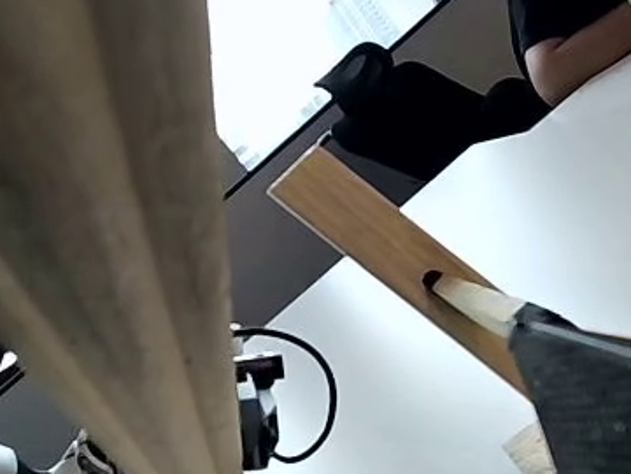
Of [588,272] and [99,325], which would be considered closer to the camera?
[99,325]

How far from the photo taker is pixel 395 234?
0.28 meters

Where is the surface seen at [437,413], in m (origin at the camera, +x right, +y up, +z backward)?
(0.096, -0.139, -0.420)

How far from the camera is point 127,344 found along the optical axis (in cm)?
7.4

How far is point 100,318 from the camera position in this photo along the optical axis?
0.221 ft

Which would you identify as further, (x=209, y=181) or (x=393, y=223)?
(x=393, y=223)

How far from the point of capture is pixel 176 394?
89 mm

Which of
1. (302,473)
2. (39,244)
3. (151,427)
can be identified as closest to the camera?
(39,244)

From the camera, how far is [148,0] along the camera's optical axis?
4.7 centimetres

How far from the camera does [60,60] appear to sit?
0.05m

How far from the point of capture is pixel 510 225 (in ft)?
2.11

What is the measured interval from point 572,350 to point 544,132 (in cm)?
84.5

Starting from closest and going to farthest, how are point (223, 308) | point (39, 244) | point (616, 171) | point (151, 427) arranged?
point (39, 244)
point (223, 308)
point (151, 427)
point (616, 171)

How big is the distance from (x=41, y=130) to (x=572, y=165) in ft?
2.33

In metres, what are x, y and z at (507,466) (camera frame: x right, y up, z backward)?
(0.119, -0.142, -0.332)

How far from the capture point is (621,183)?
0.56 metres

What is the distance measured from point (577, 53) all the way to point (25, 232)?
1.01m

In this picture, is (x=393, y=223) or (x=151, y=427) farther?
(x=393, y=223)

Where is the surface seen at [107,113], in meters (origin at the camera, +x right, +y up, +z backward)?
(-0.020, 0.012, -0.051)

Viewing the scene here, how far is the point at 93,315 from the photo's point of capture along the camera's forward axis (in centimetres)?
6.7

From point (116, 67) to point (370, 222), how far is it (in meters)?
0.24

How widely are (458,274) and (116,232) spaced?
0.24 meters

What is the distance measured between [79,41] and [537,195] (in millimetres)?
678
